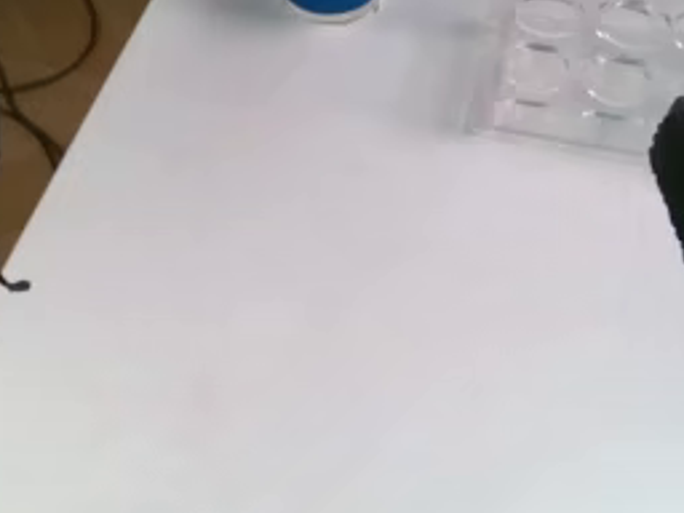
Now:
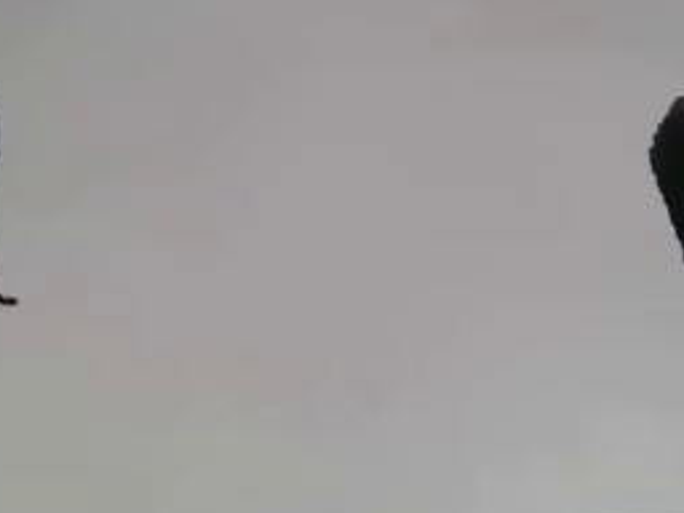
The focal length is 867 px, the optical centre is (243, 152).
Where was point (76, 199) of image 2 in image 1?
[326, 501]
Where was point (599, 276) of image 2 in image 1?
out of view
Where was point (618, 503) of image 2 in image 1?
out of view
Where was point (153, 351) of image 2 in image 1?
out of view
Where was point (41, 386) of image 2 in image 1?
out of view
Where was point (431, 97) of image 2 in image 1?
out of view
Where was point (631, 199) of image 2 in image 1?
out of view
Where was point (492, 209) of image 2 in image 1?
out of view
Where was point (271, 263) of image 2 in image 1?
out of view
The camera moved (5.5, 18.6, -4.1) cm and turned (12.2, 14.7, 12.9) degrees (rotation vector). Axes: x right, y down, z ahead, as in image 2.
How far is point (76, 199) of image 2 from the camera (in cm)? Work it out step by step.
In image 1: (326, 501)
Lens distortion: small
Without the rotation = (326, 501) rotated by (-12.2, -14.7, -12.9) degrees = (208, 731)
Shift in y = 731 - 199 = 532 px
Pixels from centre = 731 - 152 = 579 px
Depth = (focal length × move down - pixels from centre × move ahead) / shift = (867 × 18.6 - 579 × (-4.1)) / 532 = (16126.2 - (-2373.9)) / 532 = 18500.1 / 532 = 34.8 cm
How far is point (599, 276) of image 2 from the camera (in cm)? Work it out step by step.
In image 1: out of view, so can't triangulate
Depth by eye ≈ 29.7 cm
